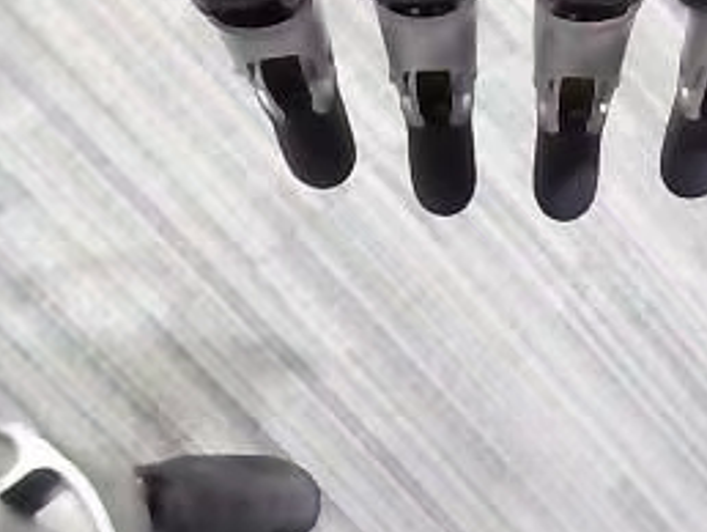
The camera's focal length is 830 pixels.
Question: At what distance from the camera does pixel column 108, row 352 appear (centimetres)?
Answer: It's roughly 58.2 centimetres from the lens.

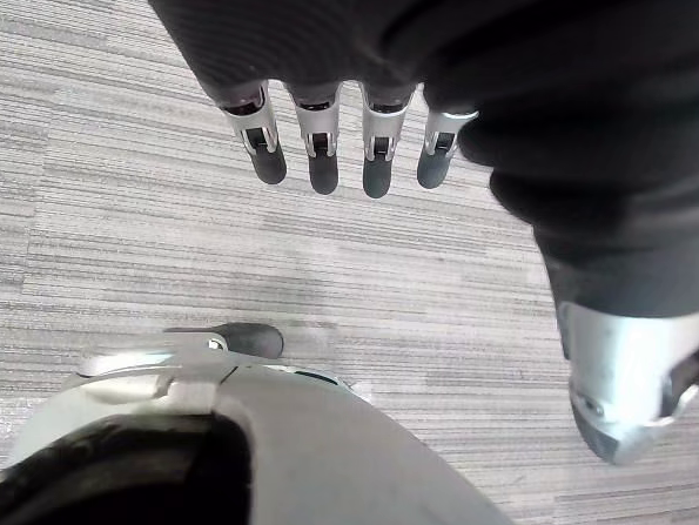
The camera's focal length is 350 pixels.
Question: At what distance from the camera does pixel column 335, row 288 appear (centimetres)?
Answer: It's roughly 62.0 centimetres from the lens.

